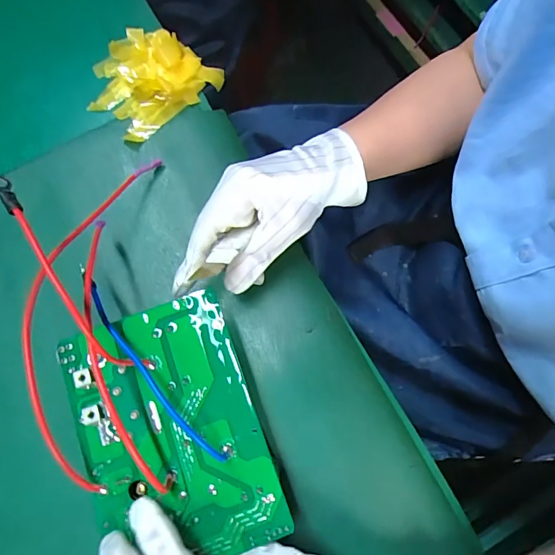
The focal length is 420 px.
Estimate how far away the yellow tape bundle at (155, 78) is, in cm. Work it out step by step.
Edges: (111, 42), (194, 104)
Actual size ≈ 9.5 cm
Size in the image = √((194 − 111)² + (104 − 42)²) = 104 px
Depth = focal length × actual size / size in the image = 420 × 9.5 / 104 = 38.4 cm
